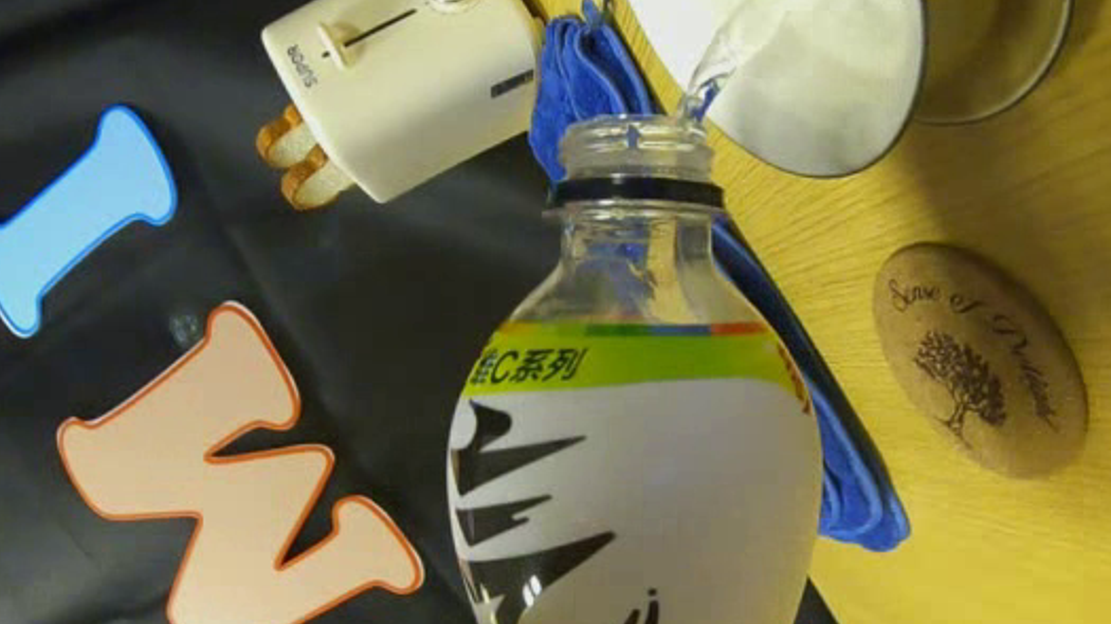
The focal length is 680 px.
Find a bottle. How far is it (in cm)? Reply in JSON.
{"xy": [635, 536], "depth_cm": 8.0}
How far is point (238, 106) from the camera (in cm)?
59.5
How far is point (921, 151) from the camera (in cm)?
16.0
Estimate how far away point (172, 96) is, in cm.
57.1
